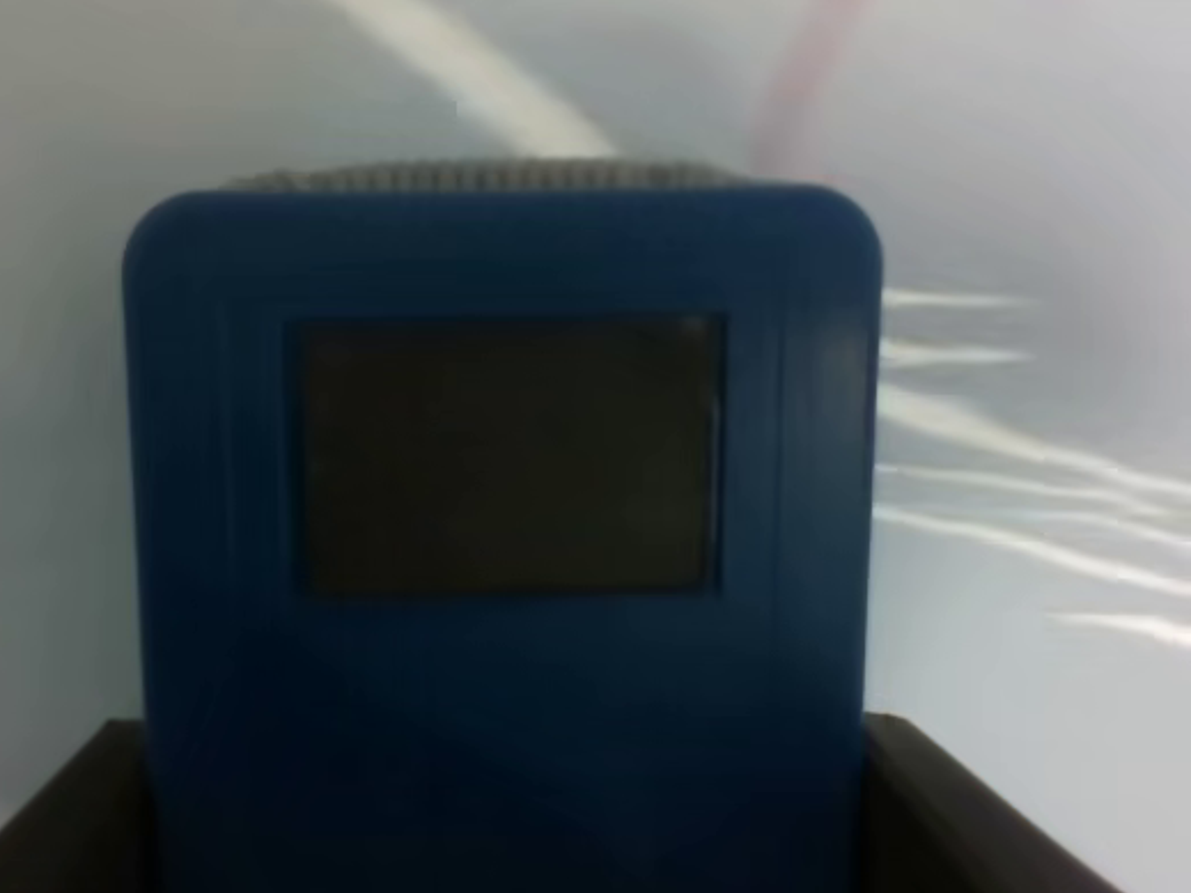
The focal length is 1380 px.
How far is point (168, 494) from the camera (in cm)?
10.5
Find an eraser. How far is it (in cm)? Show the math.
Pixel: (503, 531)
Opposite edges: (143, 626), (863, 616)
Size in pixels = √((863 − 143)² + (626 − 616)²) = 720 px
Actual size ≈ 5.6 cm
Depth = focal length × actual size / size in pixels = 1380 × 5.6 / 720 = 10.7 cm
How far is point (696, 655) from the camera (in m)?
0.11
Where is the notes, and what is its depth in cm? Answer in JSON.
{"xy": [822, 56], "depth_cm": 12.7}
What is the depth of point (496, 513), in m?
0.11
